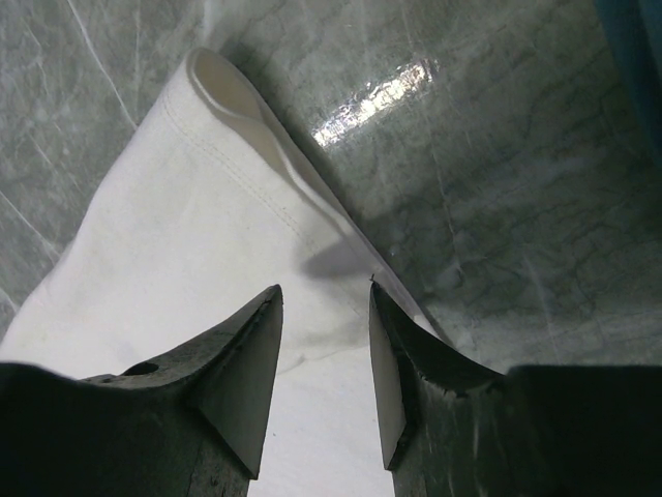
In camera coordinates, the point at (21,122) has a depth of 8 in.
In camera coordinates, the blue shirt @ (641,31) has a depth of 3 in.
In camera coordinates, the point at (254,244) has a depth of 6 in.
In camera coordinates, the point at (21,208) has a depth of 9 in.
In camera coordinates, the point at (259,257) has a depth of 6 in.
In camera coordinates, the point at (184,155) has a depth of 6 in.
